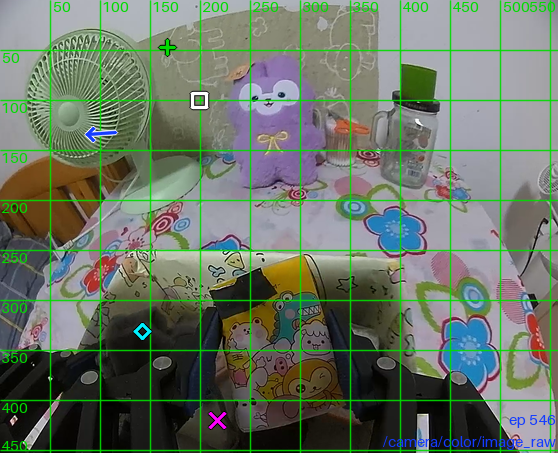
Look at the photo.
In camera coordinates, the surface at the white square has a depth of 43.2 cm.
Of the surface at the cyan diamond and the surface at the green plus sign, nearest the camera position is the surface at the cyan diamond.
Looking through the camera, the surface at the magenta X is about 13.1 cm away.
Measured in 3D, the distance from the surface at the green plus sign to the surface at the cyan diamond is 48.4 cm.
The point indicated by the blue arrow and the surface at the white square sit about 24.1 cm from each other.
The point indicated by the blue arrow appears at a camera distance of 24.5 cm.
